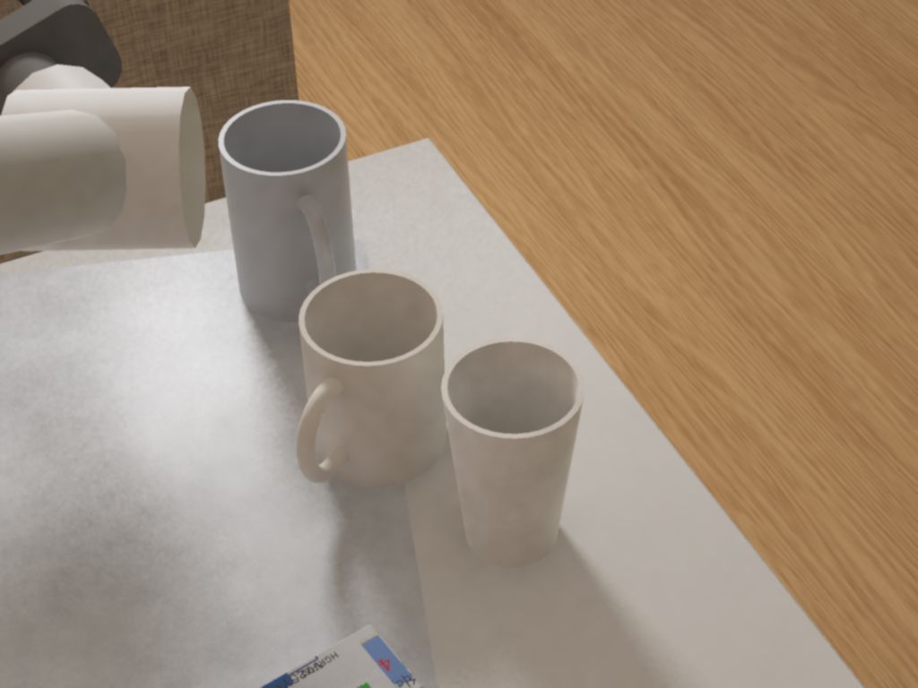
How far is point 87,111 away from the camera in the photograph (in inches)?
30.73

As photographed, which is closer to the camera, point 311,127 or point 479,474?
point 479,474

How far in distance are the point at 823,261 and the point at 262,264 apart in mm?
1140

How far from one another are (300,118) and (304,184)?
0.226 feet

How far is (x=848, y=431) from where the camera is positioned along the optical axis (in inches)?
70.02

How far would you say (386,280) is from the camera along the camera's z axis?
2.995ft

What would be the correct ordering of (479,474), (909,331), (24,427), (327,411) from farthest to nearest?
(909,331)
(24,427)
(327,411)
(479,474)

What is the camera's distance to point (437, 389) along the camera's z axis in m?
0.90

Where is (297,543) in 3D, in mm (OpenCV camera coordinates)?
(-88, 109, 892)

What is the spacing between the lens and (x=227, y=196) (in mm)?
984

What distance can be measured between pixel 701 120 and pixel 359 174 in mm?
1154

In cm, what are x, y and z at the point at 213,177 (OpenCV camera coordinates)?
(-22.5, -15.3, 150.4)

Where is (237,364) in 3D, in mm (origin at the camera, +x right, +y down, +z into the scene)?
(-135, 12, 995)

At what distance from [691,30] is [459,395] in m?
1.63

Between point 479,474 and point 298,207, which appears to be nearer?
point 479,474

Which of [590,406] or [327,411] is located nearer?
[327,411]

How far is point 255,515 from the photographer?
0.91m

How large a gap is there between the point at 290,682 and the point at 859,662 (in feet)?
3.00

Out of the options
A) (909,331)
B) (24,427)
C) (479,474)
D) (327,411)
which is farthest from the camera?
(909,331)

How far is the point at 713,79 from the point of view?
227.2 cm

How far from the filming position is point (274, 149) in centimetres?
101.8

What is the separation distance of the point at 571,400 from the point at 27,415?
0.34m

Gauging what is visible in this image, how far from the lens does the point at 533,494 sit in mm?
831
